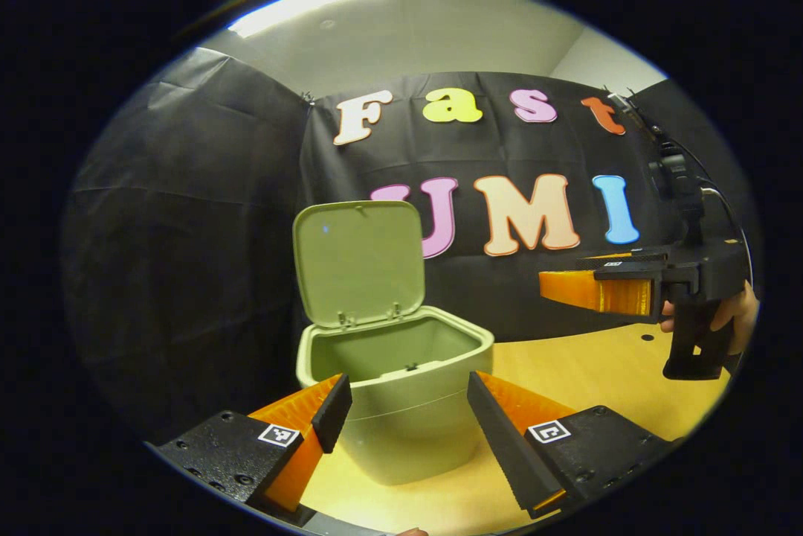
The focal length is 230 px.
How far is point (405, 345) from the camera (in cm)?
39.3
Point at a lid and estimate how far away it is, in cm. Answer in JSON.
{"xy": [358, 237], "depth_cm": 32.5}
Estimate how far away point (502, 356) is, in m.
0.57
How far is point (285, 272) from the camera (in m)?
0.78
